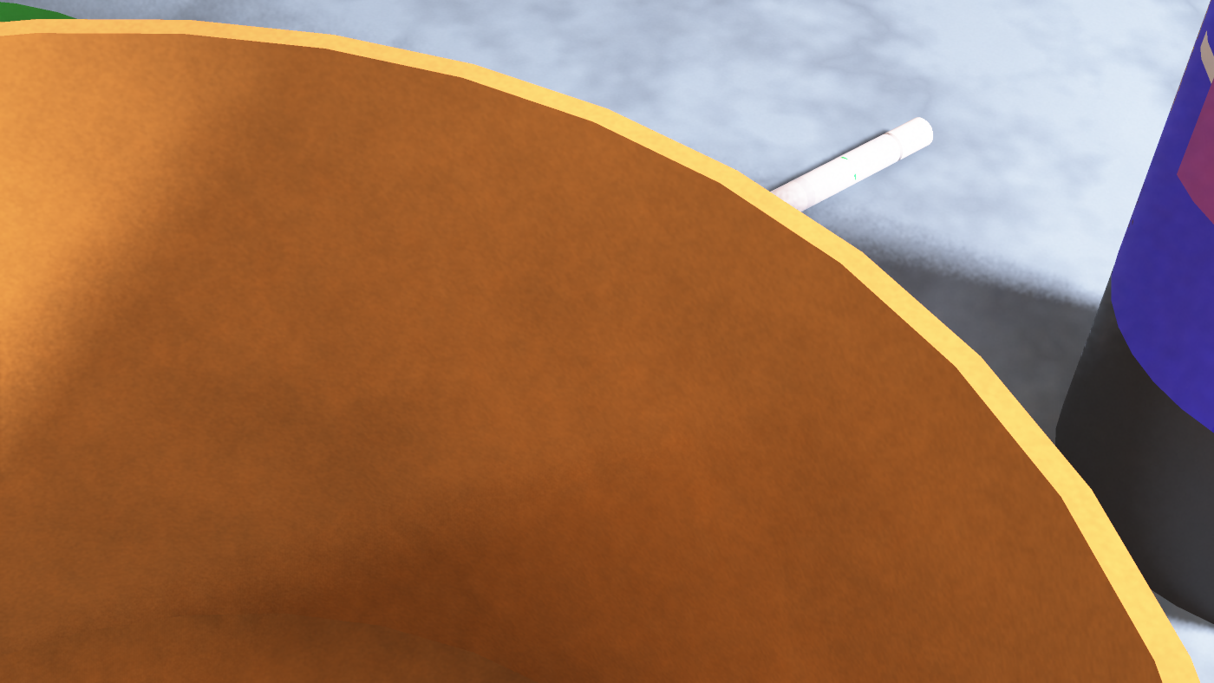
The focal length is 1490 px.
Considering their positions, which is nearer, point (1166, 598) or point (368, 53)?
point (368, 53)

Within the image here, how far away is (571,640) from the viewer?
0.23m

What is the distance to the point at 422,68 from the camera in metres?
0.17

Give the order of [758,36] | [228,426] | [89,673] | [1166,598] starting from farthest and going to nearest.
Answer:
[758,36] > [1166,598] > [89,673] > [228,426]

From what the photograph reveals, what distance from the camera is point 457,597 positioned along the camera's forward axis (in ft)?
0.78

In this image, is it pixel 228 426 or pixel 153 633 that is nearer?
pixel 228 426

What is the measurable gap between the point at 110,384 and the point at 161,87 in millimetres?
52

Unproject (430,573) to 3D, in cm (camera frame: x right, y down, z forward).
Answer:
(-2.8, 3.6, 23.5)

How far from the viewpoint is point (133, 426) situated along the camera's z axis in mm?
218

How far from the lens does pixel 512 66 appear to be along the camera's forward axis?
1.229 feet

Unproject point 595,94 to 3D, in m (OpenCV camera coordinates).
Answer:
(-0.003, -0.061, 0.367)

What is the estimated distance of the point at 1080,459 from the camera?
0.898ft

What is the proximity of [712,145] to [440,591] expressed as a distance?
0.506ft

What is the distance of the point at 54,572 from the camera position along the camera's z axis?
23.5 cm

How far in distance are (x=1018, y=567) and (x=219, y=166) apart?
0.356 feet

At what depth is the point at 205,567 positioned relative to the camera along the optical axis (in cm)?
24.1

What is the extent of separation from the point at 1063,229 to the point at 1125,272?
8.6cm

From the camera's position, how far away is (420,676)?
0.24m

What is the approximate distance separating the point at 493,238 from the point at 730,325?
3.4cm

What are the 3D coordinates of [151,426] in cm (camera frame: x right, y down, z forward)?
(-6.7, 1.2, 21.8)

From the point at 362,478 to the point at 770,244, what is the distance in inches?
3.60

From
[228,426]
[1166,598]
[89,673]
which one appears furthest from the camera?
[1166,598]

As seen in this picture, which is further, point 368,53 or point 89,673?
point 89,673
